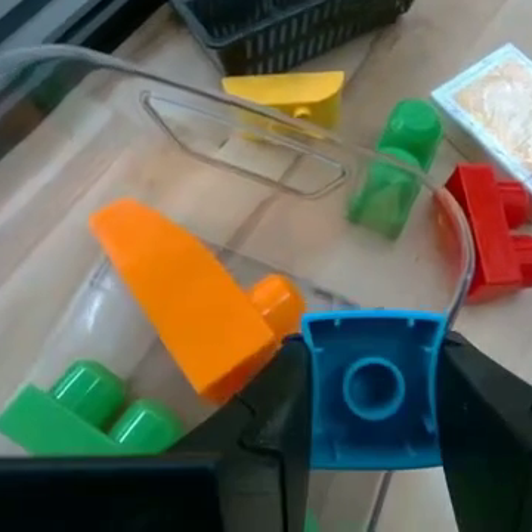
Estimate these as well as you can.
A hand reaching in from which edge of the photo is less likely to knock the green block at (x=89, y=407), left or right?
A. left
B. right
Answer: B. right
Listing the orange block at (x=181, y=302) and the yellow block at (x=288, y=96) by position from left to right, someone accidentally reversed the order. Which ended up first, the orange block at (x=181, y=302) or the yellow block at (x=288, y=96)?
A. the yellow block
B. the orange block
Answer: A. the yellow block
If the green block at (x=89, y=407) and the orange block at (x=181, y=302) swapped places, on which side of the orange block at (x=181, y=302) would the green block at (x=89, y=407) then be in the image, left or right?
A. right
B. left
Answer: A. right
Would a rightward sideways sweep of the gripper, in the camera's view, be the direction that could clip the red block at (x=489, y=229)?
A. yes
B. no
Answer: A. yes
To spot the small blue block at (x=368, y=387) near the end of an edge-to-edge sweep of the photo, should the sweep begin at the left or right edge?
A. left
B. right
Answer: A. left
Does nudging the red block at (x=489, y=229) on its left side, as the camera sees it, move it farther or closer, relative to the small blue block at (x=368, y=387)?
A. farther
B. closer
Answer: A. farther
